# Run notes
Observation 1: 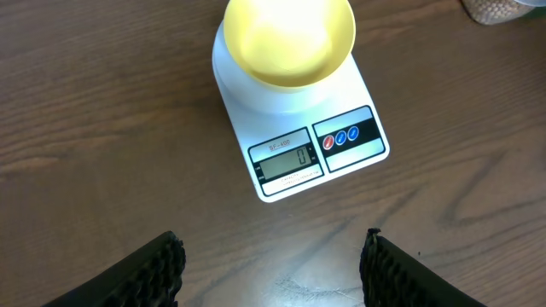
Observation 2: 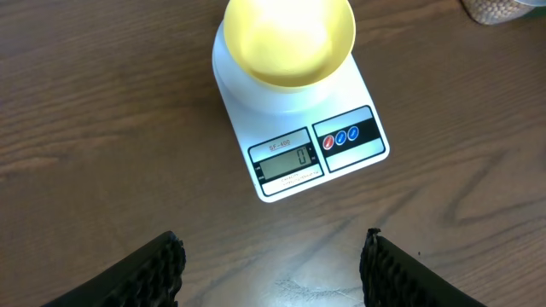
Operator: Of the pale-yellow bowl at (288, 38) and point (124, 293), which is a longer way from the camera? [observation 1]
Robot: the pale-yellow bowl at (288, 38)
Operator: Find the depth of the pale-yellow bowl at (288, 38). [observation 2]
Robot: 28.6 cm
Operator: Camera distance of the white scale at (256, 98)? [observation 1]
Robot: 26.8 cm
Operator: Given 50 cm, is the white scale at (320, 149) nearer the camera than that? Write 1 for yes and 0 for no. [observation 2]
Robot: 1
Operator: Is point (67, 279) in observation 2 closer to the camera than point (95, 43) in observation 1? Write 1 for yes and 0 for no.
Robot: 1
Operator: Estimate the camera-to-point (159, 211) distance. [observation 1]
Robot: 30.0 cm
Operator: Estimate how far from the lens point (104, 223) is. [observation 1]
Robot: 29.7 cm
